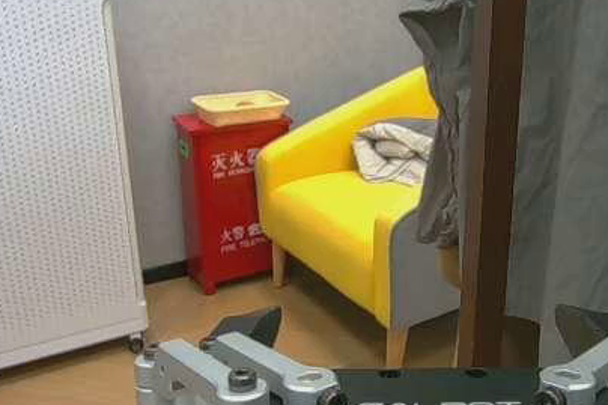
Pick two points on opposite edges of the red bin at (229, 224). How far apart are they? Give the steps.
Physical size ~ 52.2 cm
Opposite edges: (229, 279), (231, 126)
Size in pixels = sqrt((231 - 229)**2 + (279 - 126)**2) = 153 px
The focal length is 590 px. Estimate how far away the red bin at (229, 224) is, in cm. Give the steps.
Distance from the camera = focal length * physical size / size in pixels = 590 * 52.2 / 153 = 201.3 cm
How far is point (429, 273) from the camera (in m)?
1.456
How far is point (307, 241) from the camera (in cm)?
171.0
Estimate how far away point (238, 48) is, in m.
2.023
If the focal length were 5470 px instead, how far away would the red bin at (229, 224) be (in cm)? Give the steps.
Distance from the camera = focal length * physical size / size in pixels = 5470 * 52.2 / 153 = 1866.2 cm
